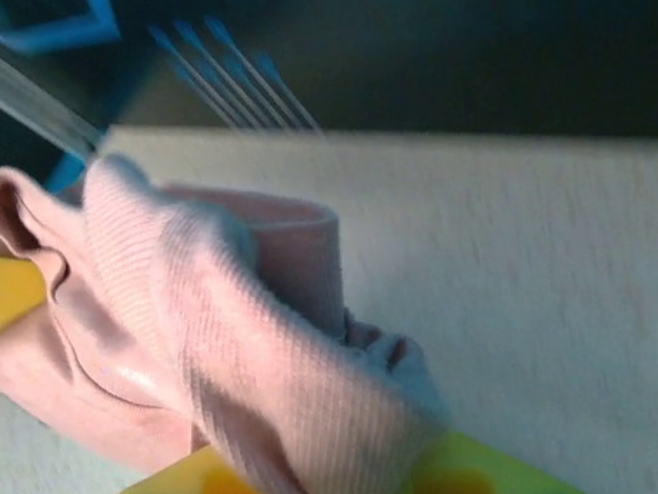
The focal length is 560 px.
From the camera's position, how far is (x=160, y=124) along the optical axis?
2.059 feet

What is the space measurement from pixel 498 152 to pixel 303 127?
181mm

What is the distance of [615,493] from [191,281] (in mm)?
265

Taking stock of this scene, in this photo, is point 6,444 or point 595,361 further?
point 6,444

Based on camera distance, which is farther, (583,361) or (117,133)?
(117,133)

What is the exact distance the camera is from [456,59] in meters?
0.327

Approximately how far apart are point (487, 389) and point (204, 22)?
317 mm

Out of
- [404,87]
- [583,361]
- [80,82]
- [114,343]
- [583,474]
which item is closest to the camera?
[114,343]

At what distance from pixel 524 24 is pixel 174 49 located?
29.3 centimetres

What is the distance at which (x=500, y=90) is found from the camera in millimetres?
336

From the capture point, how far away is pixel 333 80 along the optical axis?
1.327 feet

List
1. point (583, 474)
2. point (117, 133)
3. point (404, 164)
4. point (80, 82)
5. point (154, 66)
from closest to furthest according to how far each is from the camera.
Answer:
point (583, 474)
point (404, 164)
point (154, 66)
point (80, 82)
point (117, 133)

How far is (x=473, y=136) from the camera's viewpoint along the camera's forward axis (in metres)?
0.392

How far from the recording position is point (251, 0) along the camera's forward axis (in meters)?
0.359

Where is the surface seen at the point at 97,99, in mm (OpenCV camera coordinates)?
(-265, -169, 638)

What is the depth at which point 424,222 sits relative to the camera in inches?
15.18

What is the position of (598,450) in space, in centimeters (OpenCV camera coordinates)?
(13.1, 9.8, 26.8)

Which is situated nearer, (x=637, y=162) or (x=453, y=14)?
(x=453, y=14)

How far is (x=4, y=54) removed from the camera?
63.3 centimetres

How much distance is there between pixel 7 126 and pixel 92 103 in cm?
13.1

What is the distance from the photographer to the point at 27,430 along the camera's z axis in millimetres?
513

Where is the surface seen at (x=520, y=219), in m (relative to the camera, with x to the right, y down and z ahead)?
(0.120, -0.018, 0.348)

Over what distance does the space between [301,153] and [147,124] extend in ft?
0.822
